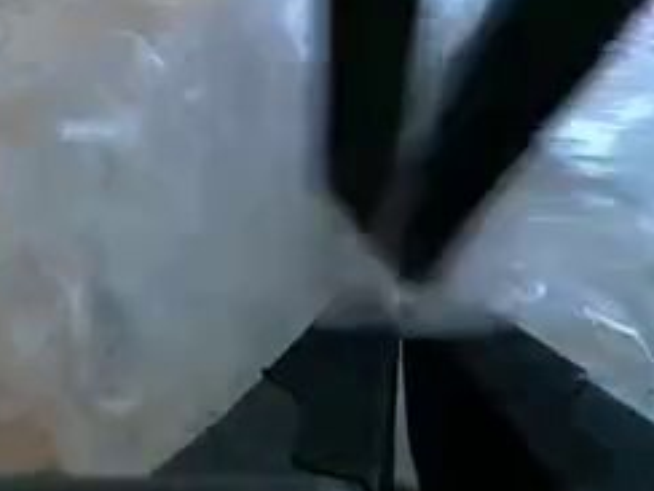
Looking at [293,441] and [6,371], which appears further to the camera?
[6,371]

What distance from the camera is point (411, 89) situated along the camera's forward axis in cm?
9.7

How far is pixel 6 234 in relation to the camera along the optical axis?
0.695 feet

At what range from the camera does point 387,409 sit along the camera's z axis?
0.072 metres

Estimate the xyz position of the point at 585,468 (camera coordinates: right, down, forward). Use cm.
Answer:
(1.8, 1.5, 6.1)

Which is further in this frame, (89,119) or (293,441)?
(89,119)

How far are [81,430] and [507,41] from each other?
0.133 m

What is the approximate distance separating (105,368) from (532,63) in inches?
5.16

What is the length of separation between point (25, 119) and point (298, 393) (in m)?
0.185

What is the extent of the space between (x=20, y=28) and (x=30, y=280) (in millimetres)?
92

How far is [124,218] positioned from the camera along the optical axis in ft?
0.701

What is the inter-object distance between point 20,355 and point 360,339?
134 mm

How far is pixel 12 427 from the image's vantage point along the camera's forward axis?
18.6 centimetres

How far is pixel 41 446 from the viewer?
7.24 inches

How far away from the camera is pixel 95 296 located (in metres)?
0.201

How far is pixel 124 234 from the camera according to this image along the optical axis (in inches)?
8.30

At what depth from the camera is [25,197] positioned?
8.59 inches

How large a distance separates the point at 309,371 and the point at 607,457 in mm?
26

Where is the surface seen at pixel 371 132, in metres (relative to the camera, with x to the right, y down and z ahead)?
(0.005, -0.013, 0.101)

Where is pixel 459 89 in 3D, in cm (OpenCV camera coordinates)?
(1.4, -1.7, 9.3)
